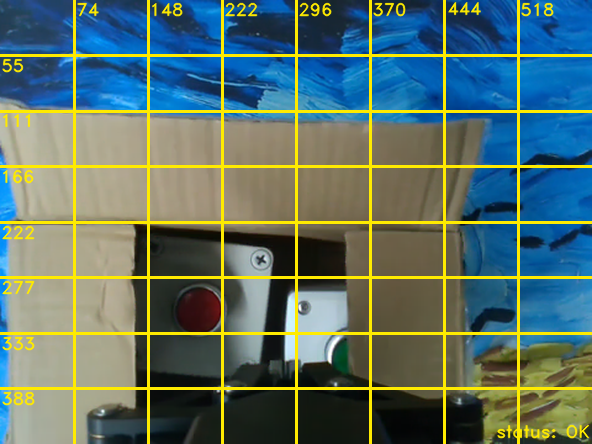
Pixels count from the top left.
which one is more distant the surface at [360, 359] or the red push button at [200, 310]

The red push button at [200, 310].

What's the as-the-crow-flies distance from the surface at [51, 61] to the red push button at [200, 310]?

8.9 in.

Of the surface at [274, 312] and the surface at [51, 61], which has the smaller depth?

The surface at [274, 312].

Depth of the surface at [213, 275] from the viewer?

12.2 in.

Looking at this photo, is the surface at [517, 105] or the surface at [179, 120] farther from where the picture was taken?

The surface at [517, 105].

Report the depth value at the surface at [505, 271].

15.9 in.

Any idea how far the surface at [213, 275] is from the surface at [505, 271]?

8.6 in.

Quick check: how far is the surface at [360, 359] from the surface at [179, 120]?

5.2 in.

